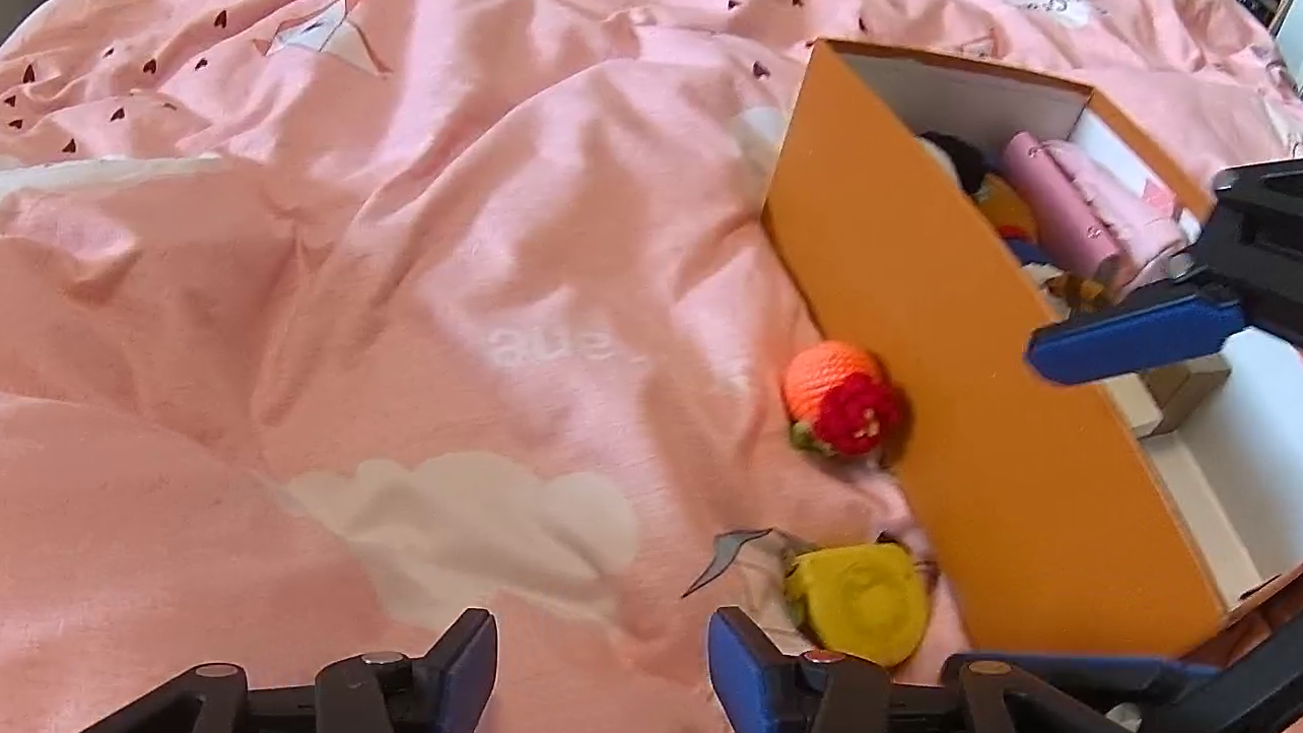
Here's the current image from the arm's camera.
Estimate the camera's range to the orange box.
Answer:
23.6 cm
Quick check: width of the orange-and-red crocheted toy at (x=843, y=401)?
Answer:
4.7 cm
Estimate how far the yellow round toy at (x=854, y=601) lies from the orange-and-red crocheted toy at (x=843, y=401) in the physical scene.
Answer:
7.6 cm
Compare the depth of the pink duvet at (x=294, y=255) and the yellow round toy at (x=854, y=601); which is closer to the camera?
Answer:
the yellow round toy
